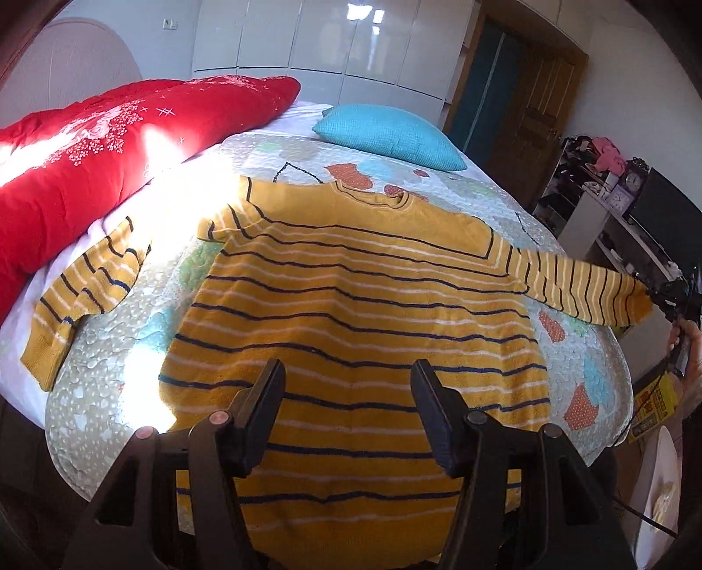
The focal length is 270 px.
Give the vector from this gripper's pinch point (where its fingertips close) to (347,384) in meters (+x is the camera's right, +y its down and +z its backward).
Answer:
(-0.001, 0.039, -0.080)

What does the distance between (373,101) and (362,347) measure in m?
2.226

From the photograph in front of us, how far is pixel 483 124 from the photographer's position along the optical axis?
257.5 centimetres

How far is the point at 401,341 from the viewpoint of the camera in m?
0.253

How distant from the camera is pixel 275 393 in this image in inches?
3.82

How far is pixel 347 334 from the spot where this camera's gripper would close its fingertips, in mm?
116

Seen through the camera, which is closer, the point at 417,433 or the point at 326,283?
the point at 417,433

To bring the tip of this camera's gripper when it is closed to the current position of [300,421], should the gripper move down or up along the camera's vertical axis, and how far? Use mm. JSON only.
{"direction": "down", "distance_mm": 57}

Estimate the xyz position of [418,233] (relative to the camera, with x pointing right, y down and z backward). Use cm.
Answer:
(10.7, -9.2, -39.9)

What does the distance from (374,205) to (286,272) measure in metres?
0.223

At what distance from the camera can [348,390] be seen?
207 mm

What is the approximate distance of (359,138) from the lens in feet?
2.038

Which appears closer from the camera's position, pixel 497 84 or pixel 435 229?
pixel 435 229

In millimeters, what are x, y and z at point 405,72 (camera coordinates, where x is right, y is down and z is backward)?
(450, -1763, -1574)

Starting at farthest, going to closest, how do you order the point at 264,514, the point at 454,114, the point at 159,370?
the point at 454,114 > the point at 159,370 > the point at 264,514

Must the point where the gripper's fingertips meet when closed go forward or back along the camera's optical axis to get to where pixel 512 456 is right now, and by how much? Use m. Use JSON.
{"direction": "back", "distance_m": 0.072}

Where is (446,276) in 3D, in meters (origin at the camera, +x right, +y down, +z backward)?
(0.128, -0.023, -0.338)

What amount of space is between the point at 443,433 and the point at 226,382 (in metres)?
0.155

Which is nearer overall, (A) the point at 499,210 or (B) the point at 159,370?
(B) the point at 159,370

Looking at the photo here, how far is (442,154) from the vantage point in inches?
25.43

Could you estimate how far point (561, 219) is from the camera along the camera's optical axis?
1737mm

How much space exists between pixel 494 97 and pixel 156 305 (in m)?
3.747

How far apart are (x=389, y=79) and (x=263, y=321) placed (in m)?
2.252

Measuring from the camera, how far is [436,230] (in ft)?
1.375

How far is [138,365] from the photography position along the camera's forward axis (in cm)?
17.4

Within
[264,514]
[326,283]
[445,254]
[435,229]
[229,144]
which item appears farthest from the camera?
[229,144]

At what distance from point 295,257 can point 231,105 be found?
0.560 meters
